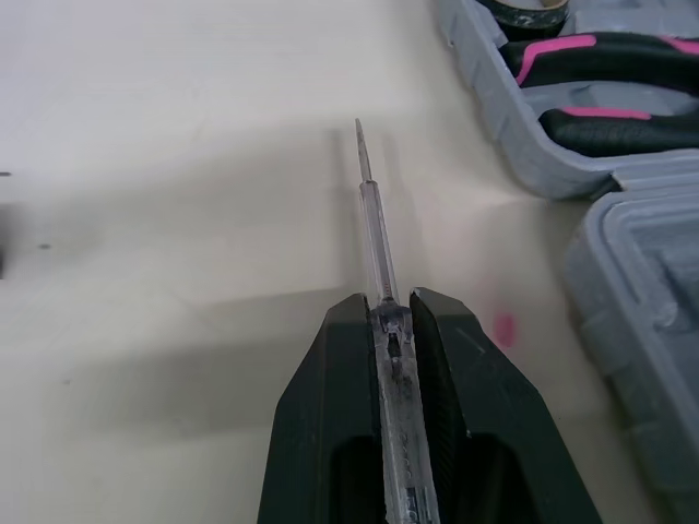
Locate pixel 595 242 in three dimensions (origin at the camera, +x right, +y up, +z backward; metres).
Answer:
(0.056, 0.005, -0.099)

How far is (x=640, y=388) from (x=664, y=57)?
11.6cm

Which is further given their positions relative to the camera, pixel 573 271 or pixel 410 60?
pixel 410 60

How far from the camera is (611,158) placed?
11.1cm

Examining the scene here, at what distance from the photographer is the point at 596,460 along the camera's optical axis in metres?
0.09

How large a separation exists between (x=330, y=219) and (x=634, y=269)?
7.3 cm

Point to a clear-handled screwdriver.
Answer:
[376, 235]

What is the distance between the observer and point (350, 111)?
5.23 inches

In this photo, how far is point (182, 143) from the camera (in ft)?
0.41

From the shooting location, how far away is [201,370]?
96 millimetres

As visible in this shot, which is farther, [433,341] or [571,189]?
[571,189]

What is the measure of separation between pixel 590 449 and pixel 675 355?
3.2 centimetres

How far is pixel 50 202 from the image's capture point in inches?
4.45

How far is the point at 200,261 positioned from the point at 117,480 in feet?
0.17

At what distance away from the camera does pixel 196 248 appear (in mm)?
110

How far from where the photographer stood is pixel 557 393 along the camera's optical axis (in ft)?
0.32

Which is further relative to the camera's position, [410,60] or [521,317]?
[410,60]

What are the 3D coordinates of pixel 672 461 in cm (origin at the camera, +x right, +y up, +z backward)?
(6.1, -3.8, -8.1)
